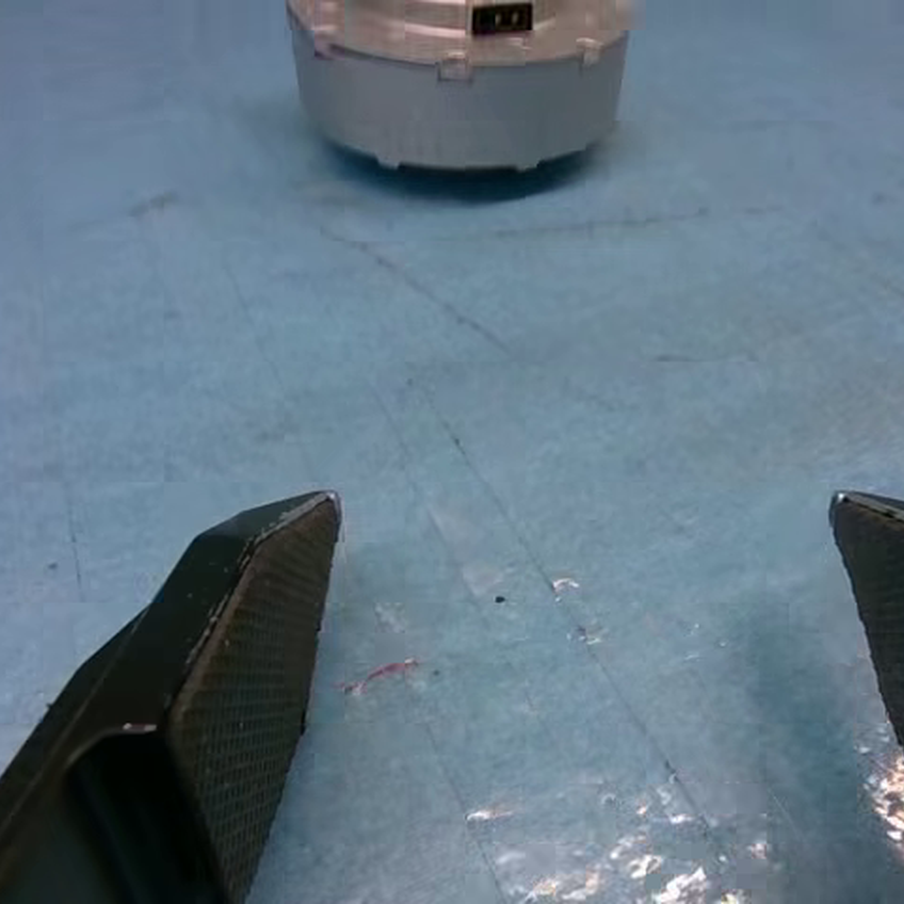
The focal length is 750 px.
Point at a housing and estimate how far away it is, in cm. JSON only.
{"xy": [460, 96], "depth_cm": 17.5}
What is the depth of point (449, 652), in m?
0.109
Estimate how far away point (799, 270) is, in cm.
18.9
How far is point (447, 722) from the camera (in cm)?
10.2
